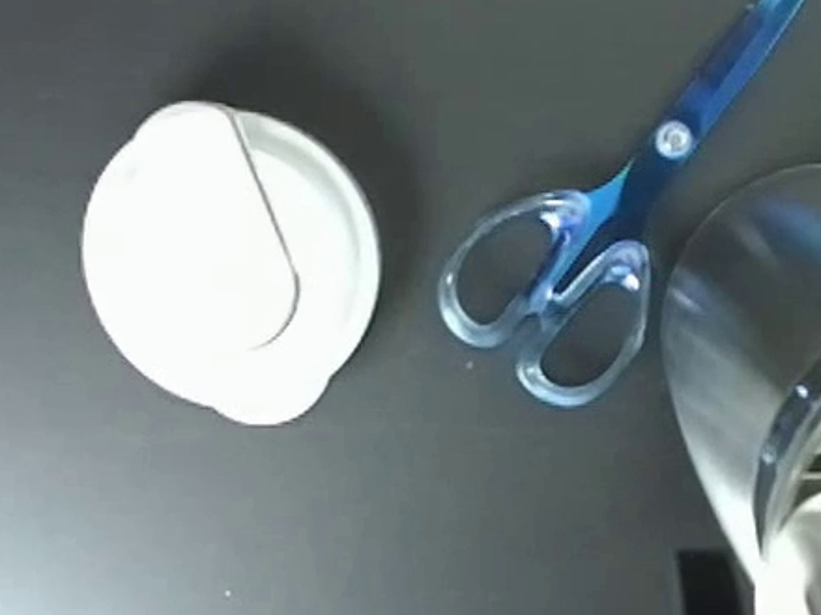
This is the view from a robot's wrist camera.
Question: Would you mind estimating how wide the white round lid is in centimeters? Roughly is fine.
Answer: 9 cm

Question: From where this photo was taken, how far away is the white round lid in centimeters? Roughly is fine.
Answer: 40 cm

